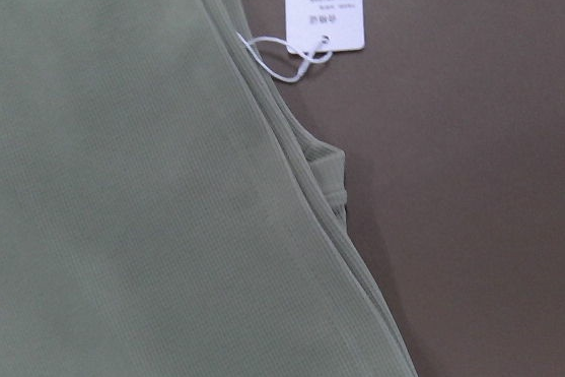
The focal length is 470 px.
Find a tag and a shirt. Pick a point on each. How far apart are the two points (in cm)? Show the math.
Tag: at (325, 11), depth ≈ 24.6 cm
Shirt: at (135, 235), depth ≈ 24.5 cm
Offset in the image plane ≈ 15.3 cm
Depth offset = 24.6 - 24.5 = 0.1 cm
Distance = √(offset in the image plane² + depth offset²) = √(15.3² + 0.1²) = 15.3 cm
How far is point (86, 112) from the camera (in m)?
0.250
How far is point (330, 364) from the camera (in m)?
0.234
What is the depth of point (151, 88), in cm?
24.7
